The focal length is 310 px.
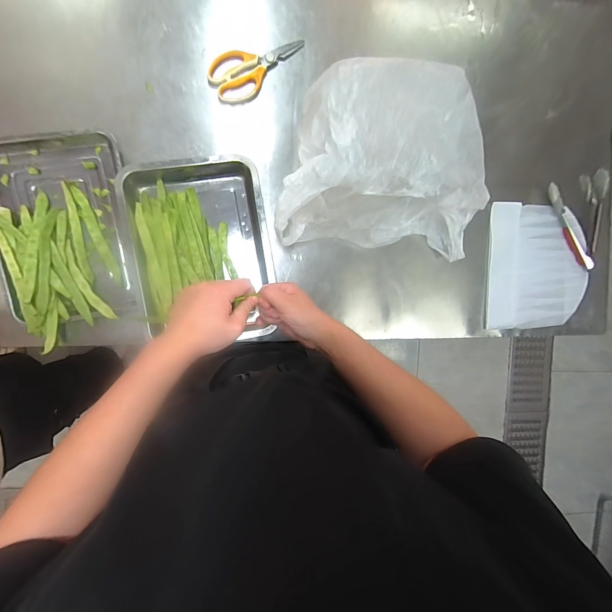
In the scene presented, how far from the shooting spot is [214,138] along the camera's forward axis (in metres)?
0.650

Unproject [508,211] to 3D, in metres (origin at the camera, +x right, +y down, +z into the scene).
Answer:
(0.484, -0.222, 0.767)

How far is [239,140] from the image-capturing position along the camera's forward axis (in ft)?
2.153

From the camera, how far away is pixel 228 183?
66.3 cm

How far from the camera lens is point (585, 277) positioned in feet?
2.622

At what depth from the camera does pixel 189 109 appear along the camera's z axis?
0.644 meters

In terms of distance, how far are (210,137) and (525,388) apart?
206.3 cm

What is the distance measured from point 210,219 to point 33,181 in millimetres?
333

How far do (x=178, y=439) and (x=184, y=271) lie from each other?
1.318 feet

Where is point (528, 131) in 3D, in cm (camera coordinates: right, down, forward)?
(47.2, -36.8, 69.1)

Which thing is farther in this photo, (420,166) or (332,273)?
(332,273)

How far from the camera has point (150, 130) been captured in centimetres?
63.9

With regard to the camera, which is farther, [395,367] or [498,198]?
[498,198]

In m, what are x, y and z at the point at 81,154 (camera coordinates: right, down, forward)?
(-0.431, -0.287, 0.612)

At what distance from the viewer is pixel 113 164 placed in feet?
2.043

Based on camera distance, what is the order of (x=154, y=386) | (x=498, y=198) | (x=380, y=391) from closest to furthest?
1. (x=154, y=386)
2. (x=380, y=391)
3. (x=498, y=198)

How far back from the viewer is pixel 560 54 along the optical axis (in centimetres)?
73.9

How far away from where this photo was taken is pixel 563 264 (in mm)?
789

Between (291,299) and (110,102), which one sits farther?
(110,102)

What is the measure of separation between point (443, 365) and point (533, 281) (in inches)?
43.22

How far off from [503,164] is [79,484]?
94.1 cm

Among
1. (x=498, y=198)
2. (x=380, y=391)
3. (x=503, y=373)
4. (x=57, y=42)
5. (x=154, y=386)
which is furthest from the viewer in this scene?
(x=503, y=373)

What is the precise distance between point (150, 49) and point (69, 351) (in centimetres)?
113.4
